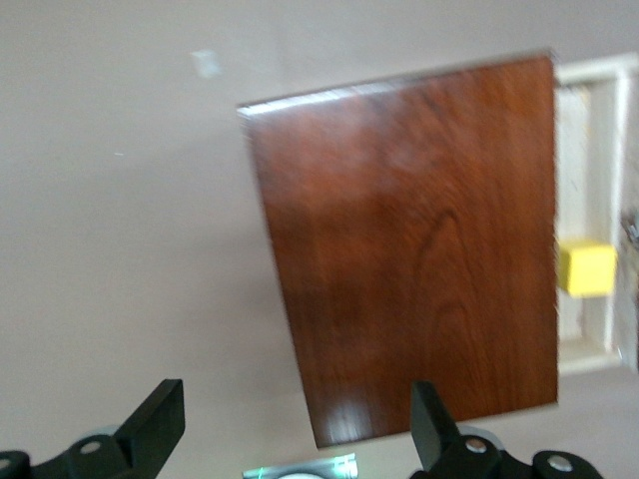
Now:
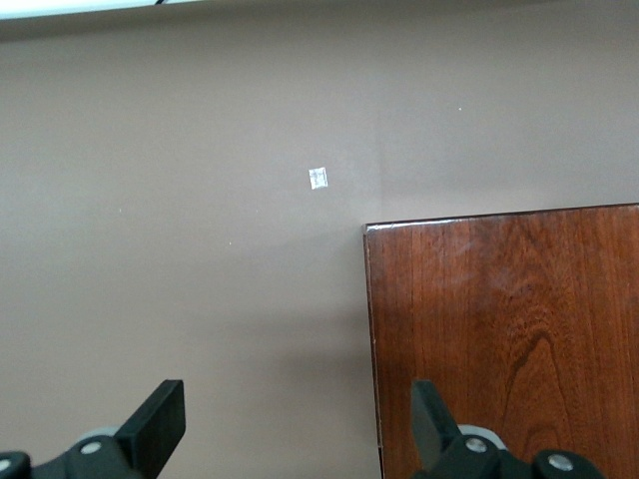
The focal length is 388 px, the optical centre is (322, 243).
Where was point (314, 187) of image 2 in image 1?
[203, 74]
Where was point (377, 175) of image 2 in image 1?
[276, 53]
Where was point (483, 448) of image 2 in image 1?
on the gripper
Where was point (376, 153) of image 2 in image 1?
[271, 25]
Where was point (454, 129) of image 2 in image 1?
out of view
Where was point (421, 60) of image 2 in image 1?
out of view
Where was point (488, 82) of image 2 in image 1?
out of view
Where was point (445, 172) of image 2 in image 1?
[353, 43]
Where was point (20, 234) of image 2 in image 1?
out of view
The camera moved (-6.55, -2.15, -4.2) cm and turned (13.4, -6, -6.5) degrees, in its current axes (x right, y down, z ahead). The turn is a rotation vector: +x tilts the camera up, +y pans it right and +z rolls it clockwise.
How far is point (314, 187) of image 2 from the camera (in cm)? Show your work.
In image 1: (203, 74)
Lens distortion: small
With the camera's turn undone = (203, 74) rotated by (-13.4, 6, 6.5) degrees = (266, 167)
Disparity in x = 266 − 314 = -48 px
Pixels from centre = 266 − 322 = -56 px
Depth = (focal length × move right − pixels from centre × move ahead) / disparity = (388 × (-6.55) − (-56) × (-4.2)) / (-48) = (-2541.4 − 235.2) / (-48) = -2776.6 / (-48) = 57.8 cm
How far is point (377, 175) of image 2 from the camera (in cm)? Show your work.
In image 1: (276, 53)
Lens distortion: small
With the camera's turn undone = (276, 53) rotated by (-13.4, 6, 6.5) degrees = (334, 155)
Disparity in x = 334 − 377 = -43 px
Pixels from centre = 334 − 322 = 12 px
Depth = (focal length × move right − pixels from centre × move ahead) / disparity = (388 × (-6.55) − 12 × (-4.2)) / (-43) = (-2541.4 − (-50.4)) / (-43) = -2491 / (-43) = 57.9 cm
